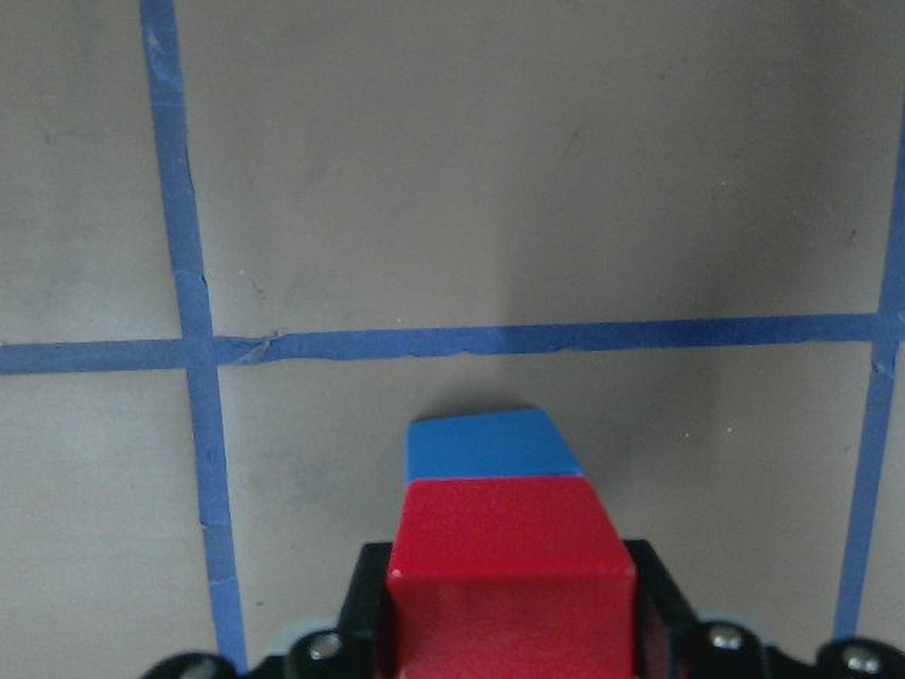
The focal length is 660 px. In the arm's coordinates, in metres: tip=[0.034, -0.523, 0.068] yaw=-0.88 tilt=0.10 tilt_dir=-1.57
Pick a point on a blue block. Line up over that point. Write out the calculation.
Blue block: at (514, 444)
Going straight down, the gripper lands at: (503, 576)
Error right in the image ≈ 0.009 m
Error up in the image ≈ 0.019 m
Image right, in the arm's axes = (cos(yaw), sin(yaw)) = (cos(-0.88), sin(-0.88)) = (0.637, -0.771)
Image up, in the arm's axes = (-sin(yaw), cos(yaw)) = (0.771, 0.637)
Move = error right × image right + error up × image up = 0.009 × (0.637, -0.771) + 0.019 × (0.771, 0.637) = (0.020, 0.005) m
Target = tip + move = (0.034, -0.523) + (0.020, 0.005) = (0.054, -0.518) m
Length of the move = √(0.020² + 0.005²) = 0.021 m
Lined up already (within 0.02 m)? 0.021 ≥ 0.02, so no
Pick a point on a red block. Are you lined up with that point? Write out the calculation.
Red block: at (511, 579)
Going straight down, the gripper lands at: (503, 576)
Error right in the image ≈ -0.002 m
Error up in the image ≈ 0.013 m
Image right, in the arm's axes = (cos(yaw), sin(yaw)) = (cos(-0.88), sin(-0.88)) = (0.637, -0.771)
Image up, in the arm's axes = (-sin(yaw), cos(yaw)) = (0.771, 0.637)
Move = error right × image right + error up × image up = -0.002 × (0.637, -0.771) + 0.013 × (0.771, 0.637) = (0.009, 0.010) m
Target = tip + move = (0.034, -0.523) + (0.009, 0.010) = (0.043, -0.513) m
Length of the move = √(0.009² + 0.010²) = 0.013 m
Lined up (within 0.02 m)? 0.013 < 0.02, so yes
